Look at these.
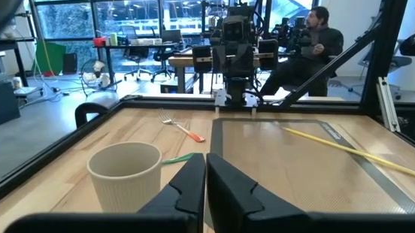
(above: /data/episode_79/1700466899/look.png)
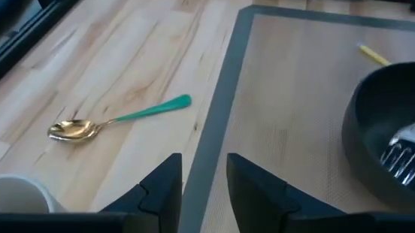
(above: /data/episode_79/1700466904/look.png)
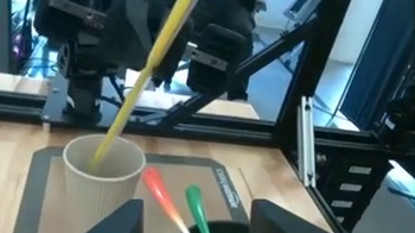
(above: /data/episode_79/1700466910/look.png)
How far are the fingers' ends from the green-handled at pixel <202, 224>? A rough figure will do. ~274 millimeters
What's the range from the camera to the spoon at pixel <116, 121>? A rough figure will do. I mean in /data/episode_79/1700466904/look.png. ~300 millimeters
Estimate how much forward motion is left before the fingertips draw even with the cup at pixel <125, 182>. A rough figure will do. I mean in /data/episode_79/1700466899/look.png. ~115 millimeters
